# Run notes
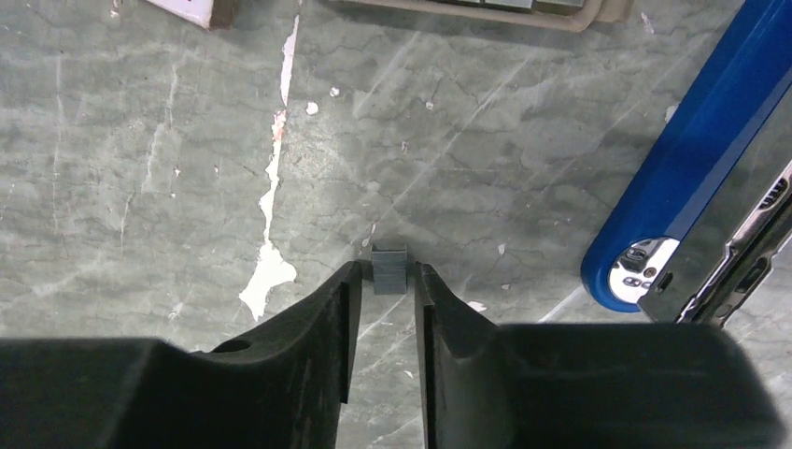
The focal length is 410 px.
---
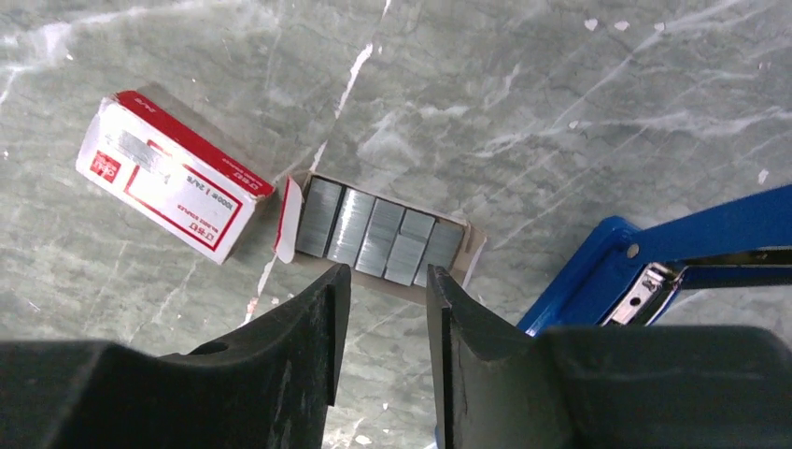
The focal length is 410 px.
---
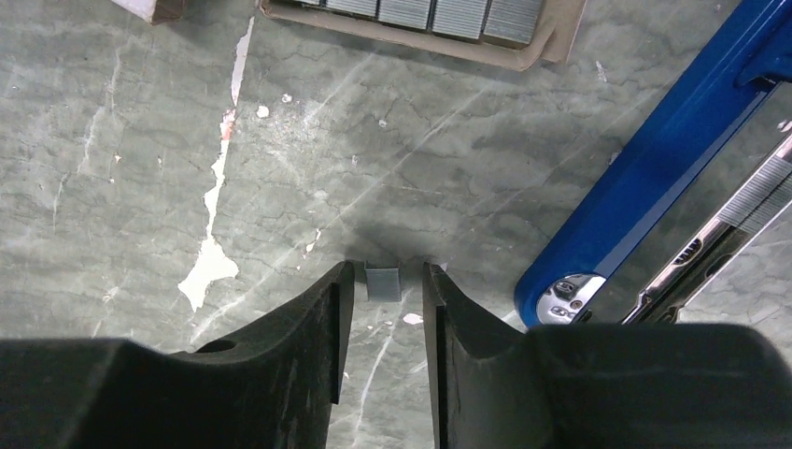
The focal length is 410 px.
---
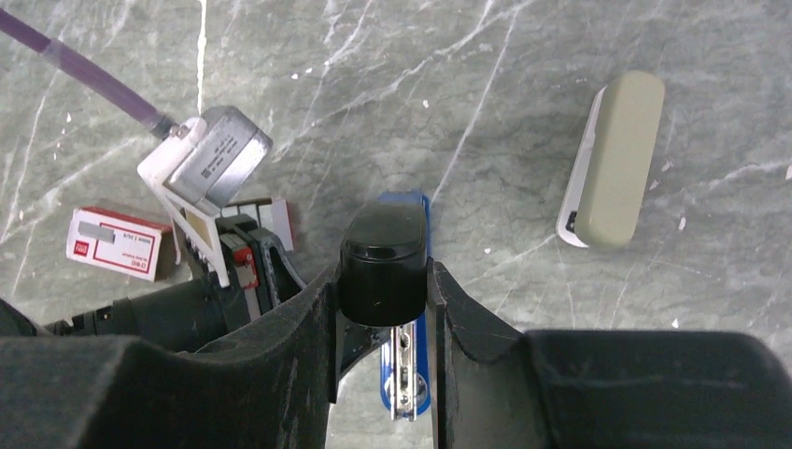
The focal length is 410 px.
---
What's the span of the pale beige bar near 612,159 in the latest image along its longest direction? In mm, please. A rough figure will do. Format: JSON {"answer_mm": 104}
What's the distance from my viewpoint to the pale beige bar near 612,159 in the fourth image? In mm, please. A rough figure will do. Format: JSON {"answer_mm": 223}
